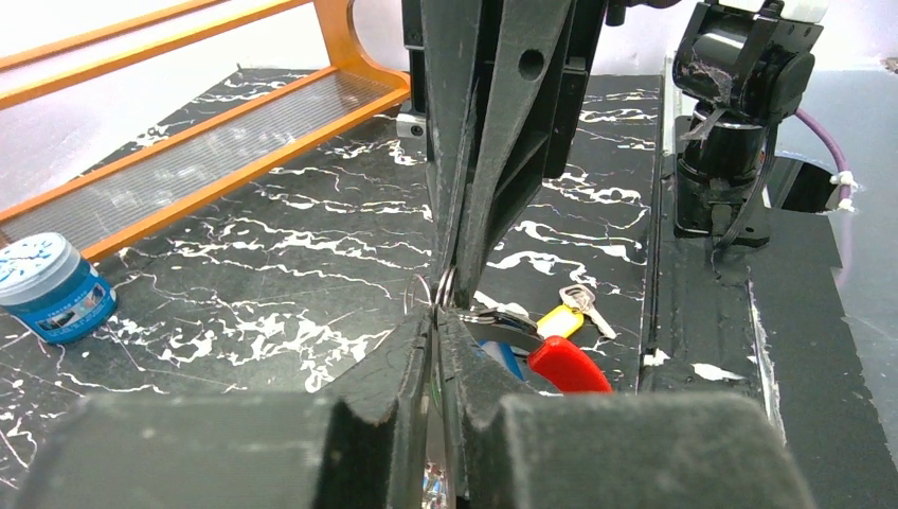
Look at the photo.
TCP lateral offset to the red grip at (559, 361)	right: 44 mm
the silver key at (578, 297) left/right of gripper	right
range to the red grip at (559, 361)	158 mm
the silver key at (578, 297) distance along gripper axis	116 mm
